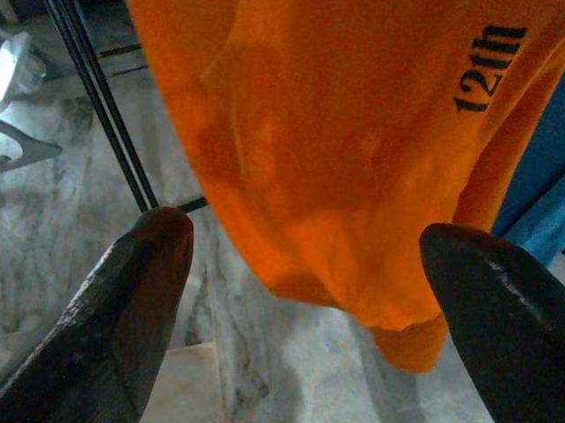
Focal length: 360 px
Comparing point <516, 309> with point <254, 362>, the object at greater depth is point <254, 362>.
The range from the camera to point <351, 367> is 682 mm.
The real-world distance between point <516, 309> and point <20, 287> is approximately 915 mm.
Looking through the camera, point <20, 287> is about 753 mm away.
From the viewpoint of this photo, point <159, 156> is 989 mm away.
